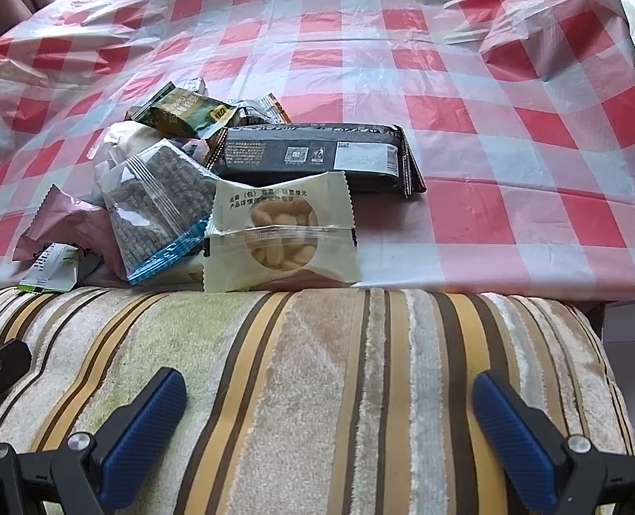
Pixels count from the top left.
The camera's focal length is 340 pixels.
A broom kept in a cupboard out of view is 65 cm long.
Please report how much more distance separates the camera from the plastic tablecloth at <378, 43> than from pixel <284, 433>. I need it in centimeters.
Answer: 24.9 cm.
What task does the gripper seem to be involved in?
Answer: Picking up or sorting packaged snacks
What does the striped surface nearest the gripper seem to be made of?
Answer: It seems to be made of a soft, plush fabric.
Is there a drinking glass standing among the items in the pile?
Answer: No, there isn't
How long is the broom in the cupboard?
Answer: 65 cm
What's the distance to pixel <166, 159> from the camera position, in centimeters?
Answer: Estimated at 18.6 cm.
